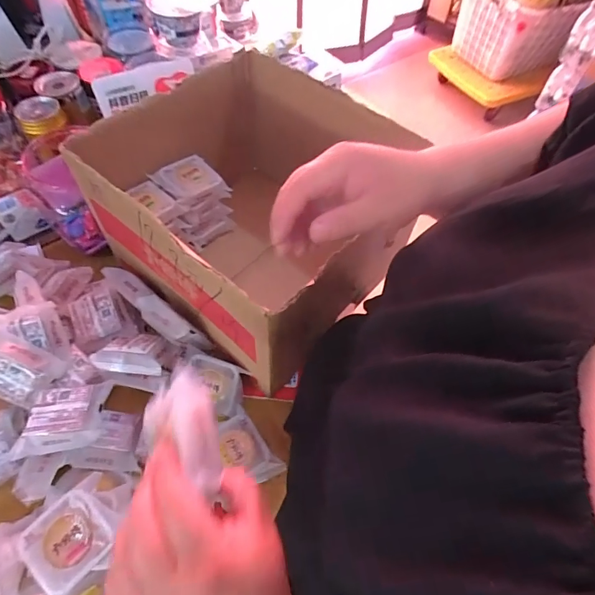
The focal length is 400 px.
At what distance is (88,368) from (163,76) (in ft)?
1.447

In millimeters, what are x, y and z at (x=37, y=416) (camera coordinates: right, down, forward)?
(-274, 125, 424)

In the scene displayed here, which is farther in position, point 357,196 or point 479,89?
point 479,89

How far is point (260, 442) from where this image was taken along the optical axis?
483 millimetres

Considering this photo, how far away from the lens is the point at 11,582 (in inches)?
14.27

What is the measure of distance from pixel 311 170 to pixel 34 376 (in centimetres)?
37.6

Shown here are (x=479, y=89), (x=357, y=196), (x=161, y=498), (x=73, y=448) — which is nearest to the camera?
(x=161, y=498)

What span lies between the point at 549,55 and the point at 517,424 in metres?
2.821

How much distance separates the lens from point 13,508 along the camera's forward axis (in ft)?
1.466

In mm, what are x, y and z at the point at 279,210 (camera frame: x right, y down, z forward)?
(-13, -65, 300)

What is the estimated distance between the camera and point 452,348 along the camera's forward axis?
20.9 centimetres

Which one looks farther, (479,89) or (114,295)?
(479,89)

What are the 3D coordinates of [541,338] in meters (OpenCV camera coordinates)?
(0.107, 0.018, 0.177)

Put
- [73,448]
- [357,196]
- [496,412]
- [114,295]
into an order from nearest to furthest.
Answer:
1. [496,412]
2. [357,196]
3. [73,448]
4. [114,295]

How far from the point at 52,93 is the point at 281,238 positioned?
519mm

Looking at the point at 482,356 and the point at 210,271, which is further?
the point at 210,271

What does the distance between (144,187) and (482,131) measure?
2448 mm

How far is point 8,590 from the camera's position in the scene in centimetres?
35.3

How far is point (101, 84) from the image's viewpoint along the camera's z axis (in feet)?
1.892

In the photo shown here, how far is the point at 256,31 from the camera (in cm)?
120.0

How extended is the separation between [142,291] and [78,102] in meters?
0.325

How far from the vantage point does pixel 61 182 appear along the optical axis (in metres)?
0.631

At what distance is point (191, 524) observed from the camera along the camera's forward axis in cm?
24.0
